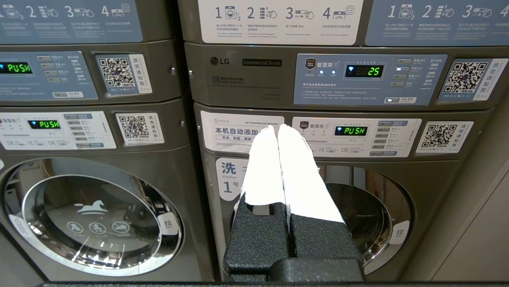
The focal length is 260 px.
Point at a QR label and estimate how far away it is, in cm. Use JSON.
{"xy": [444, 134], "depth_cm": 59.2}
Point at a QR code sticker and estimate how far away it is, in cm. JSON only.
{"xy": [467, 72], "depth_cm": 50.8}
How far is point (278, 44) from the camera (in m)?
0.49
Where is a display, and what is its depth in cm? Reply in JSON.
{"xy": [358, 71], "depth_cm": 50.4}
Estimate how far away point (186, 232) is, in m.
0.86
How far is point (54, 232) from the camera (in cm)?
86.5
